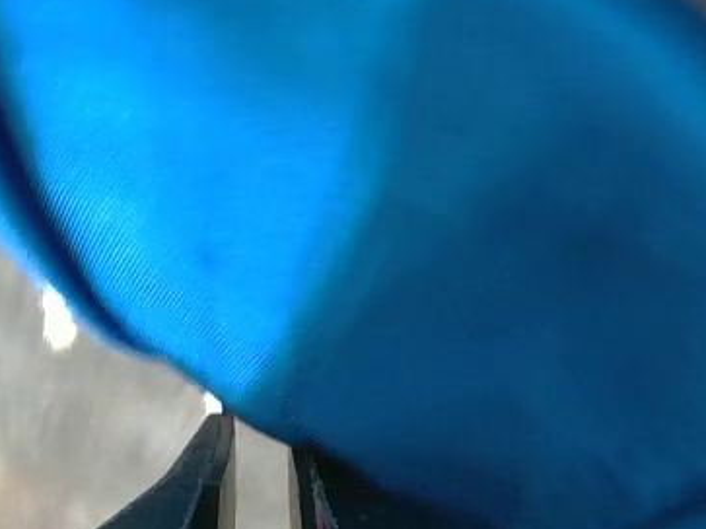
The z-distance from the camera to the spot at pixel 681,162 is 3.4 inches.
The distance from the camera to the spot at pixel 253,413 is 5.0 inches.
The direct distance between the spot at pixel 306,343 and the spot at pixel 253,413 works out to 0.8 inches.
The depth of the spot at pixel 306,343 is 4.6 inches.
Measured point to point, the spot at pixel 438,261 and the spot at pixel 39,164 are 2.4 inches apart.
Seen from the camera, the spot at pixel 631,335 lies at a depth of 4.0 inches.
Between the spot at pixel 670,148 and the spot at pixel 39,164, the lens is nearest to the spot at pixel 670,148.
